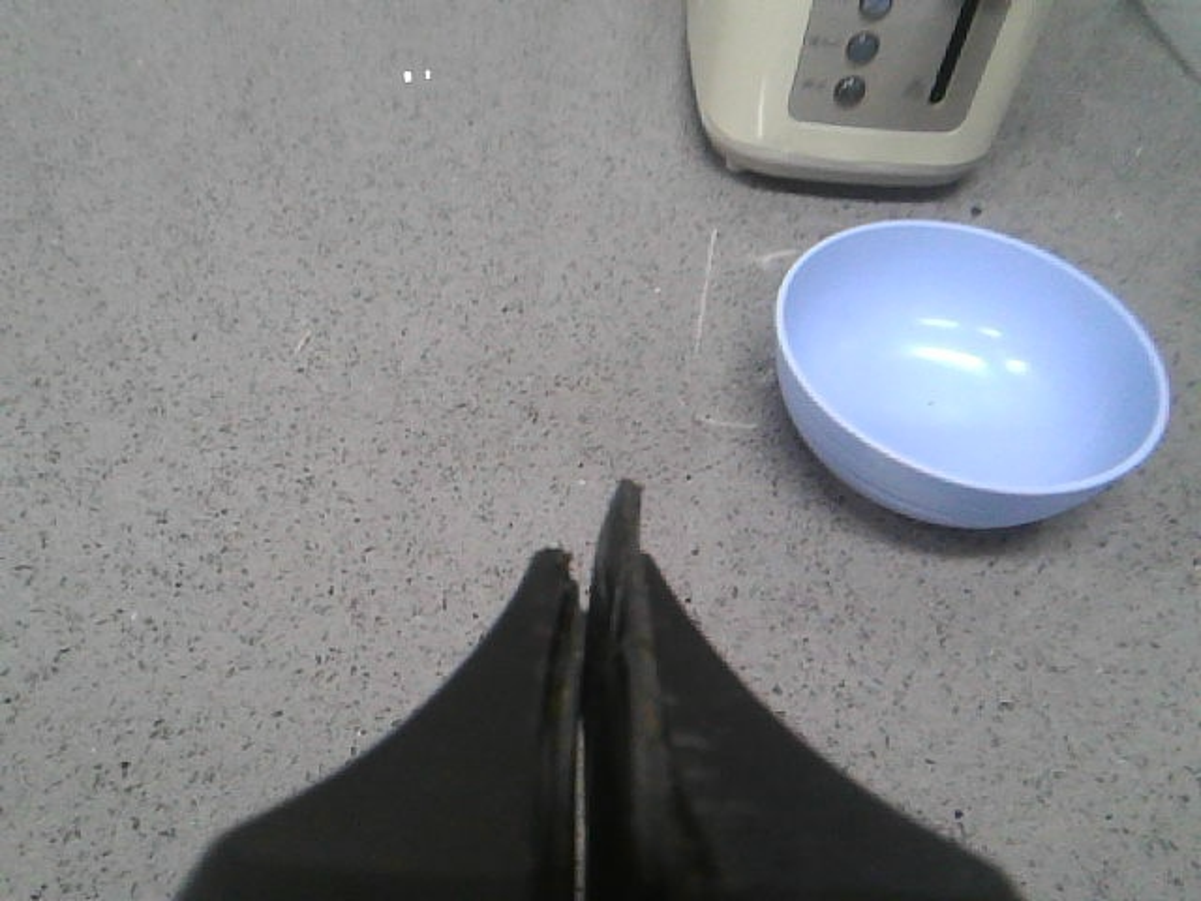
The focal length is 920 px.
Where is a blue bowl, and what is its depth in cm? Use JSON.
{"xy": [965, 376], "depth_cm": 37.5}
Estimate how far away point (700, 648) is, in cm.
9.4
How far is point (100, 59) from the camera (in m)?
0.52
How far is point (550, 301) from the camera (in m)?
0.41
